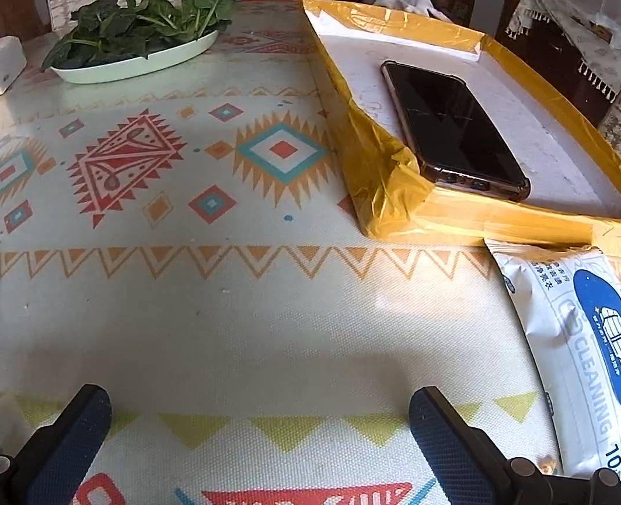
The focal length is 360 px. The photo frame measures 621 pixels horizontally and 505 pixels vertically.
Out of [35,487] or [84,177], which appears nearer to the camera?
[35,487]

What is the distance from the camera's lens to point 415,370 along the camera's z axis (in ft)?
0.41

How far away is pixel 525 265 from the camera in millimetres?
134

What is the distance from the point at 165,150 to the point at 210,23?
0.16 m

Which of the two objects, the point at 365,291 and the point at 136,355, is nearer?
the point at 136,355

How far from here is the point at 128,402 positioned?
10.2 cm

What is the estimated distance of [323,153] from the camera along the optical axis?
0.20m

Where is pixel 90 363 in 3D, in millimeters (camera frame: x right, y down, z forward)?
(-80, 40, 109)

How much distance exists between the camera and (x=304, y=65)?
11.14 inches

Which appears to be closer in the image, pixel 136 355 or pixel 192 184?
pixel 136 355

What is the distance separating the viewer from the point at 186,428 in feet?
0.33

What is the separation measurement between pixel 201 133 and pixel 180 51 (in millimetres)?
121

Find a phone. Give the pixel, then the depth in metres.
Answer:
[452, 134], 0.207 metres

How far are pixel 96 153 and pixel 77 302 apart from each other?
109mm

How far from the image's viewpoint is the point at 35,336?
0.11 m

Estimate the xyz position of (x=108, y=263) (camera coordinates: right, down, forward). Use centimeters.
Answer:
(-8.7, 0.3, 13.7)

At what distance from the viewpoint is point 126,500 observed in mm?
81

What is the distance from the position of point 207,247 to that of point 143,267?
2.9cm

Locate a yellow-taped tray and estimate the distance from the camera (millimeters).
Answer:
[387,198], 134 millimeters
